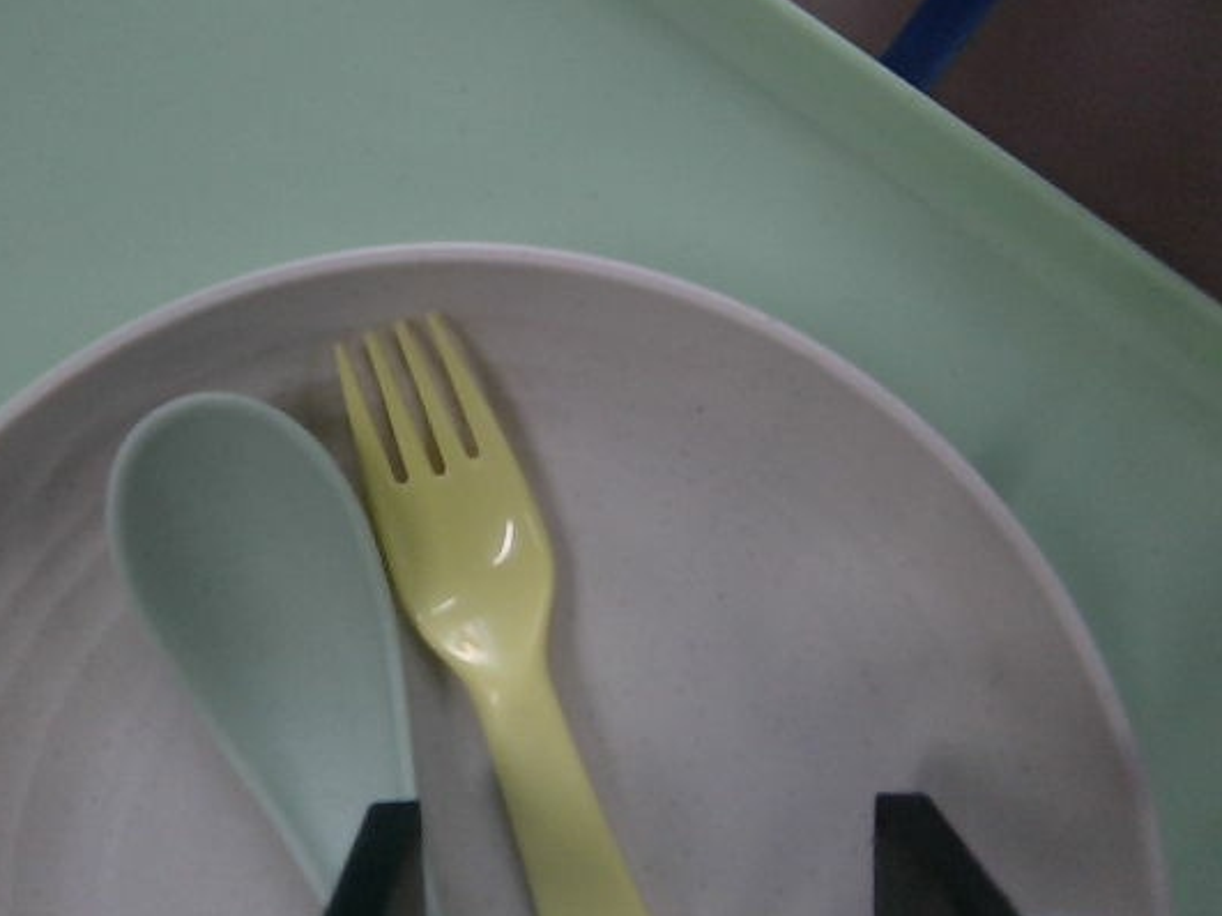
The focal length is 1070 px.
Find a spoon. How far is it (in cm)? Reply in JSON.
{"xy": [242, 539], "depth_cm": 17.6}
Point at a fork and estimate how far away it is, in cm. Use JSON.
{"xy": [452, 505], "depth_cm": 17.6}
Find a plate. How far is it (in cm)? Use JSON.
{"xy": [808, 622], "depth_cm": 17.9}
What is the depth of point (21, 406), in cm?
16.2
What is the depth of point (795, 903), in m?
0.177
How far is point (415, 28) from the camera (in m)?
0.195
